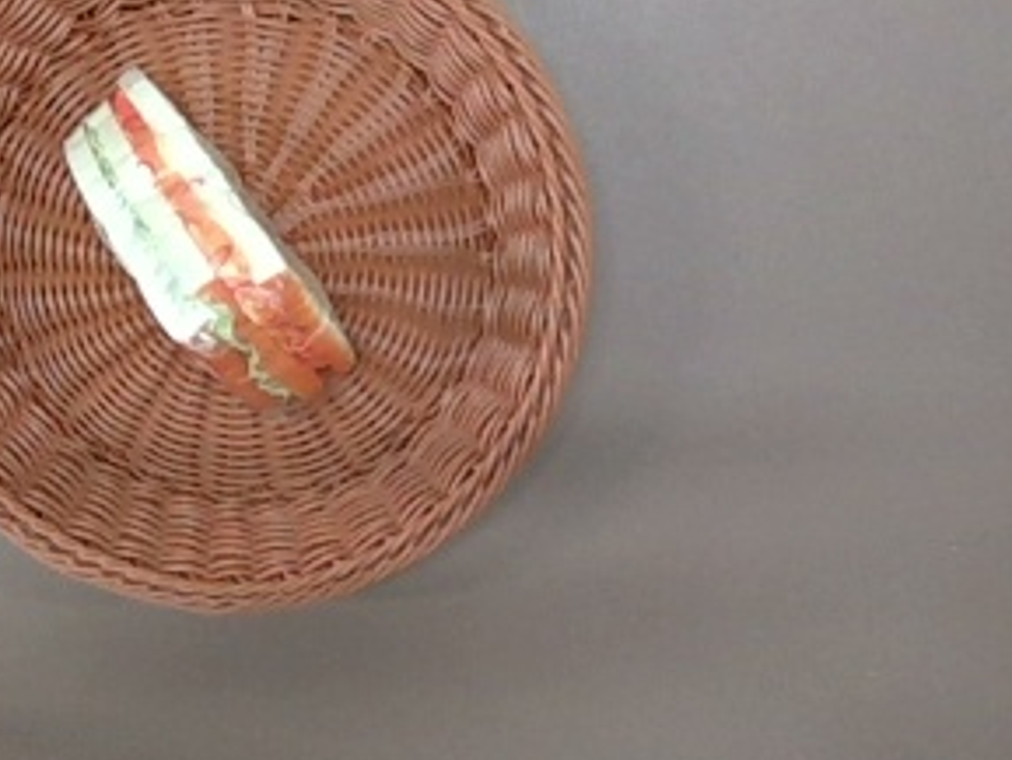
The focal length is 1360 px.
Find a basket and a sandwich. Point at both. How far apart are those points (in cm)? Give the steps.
Basket: at (1, 464), depth ≈ 57.1 cm
Sandwich: at (211, 239), depth ≈ 48.2 cm
Difference across the image ≈ 13.4 cm
Depth difference = 57.1 - 48.2 = 8.9 cm
Total distance = sqrt(difference across the image^2 + depth difference^2) = sqrt(13.4^2 + 8.9^2) = 16.1 cm
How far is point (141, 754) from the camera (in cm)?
64.4
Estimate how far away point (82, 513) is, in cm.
57.9
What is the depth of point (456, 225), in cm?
58.4
